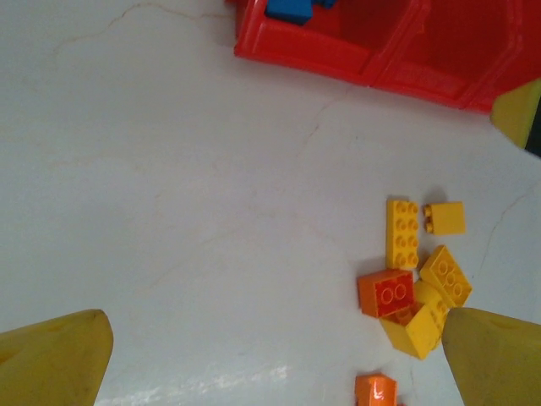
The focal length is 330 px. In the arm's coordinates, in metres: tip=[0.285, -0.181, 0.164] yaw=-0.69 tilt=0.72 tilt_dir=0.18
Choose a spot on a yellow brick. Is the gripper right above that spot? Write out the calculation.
Yellow brick: at (402, 224)
Going straight down, the gripper lands at: (168, 271)
Offset right in the image ~ 0.210 m
Offset up in the image ~ 0.030 m
Image right, in the arm's axes = (cos(yaw), sin(yaw)) = (cos(-0.69), sin(-0.69)) = (0.771, -0.637)
Image up, in the arm's axes = (-sin(yaw), cos(yaw)) = (0.637, 0.771)
Move = offset right * image right + offset up * image up = 0.210 * (0.771, -0.637) + 0.030 * (0.637, 0.771) = (0.181, -0.111) m
Target = tip + move = (0.285, -0.181) + (0.181, -0.111) = (0.466, -0.292) m
Distance to move = sqrt(0.181**2 + (-0.111)**2) = 0.212 m
Lined up (within 0.02 m)? 0.212 >= 0.02, so no
